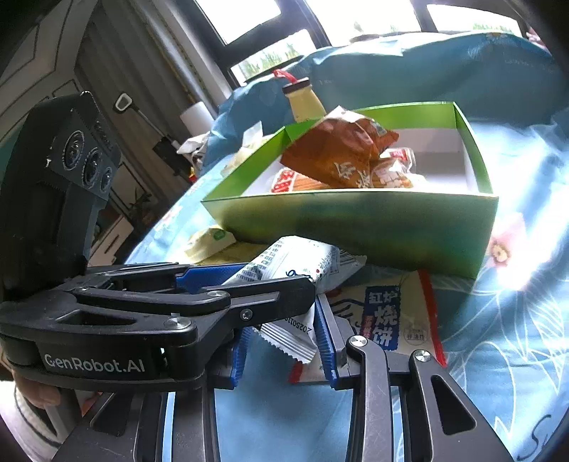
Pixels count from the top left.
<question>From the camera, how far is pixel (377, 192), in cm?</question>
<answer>11</answer>
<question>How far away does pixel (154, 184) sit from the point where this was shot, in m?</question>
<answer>2.10</answer>
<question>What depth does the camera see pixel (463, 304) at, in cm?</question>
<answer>10</answer>
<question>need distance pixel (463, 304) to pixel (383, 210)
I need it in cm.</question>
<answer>9</answer>
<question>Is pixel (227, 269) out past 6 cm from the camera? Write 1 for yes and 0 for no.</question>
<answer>1</answer>
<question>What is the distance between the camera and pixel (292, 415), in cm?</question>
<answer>10</answer>
